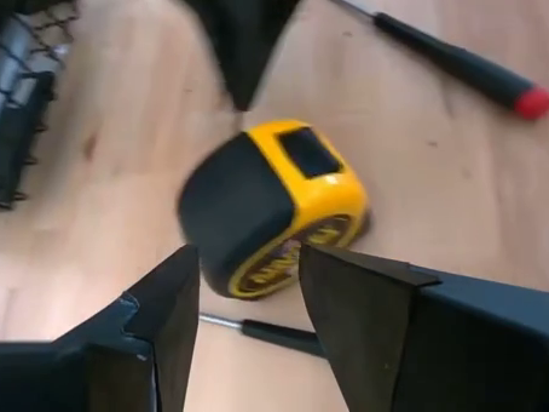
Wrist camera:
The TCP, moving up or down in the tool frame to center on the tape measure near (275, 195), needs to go 0.006 m up.
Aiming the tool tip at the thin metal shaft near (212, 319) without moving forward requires 0.013 m to the left and 0.082 m down.
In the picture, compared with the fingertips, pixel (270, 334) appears lower.
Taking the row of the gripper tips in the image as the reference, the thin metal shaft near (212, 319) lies below it.
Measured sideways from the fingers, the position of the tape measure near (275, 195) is 0.011 m to the right.
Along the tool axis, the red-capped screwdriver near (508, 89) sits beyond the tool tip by 0.095 m.
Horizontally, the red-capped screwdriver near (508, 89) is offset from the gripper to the right.
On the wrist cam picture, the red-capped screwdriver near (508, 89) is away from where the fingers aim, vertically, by 0.041 m up.
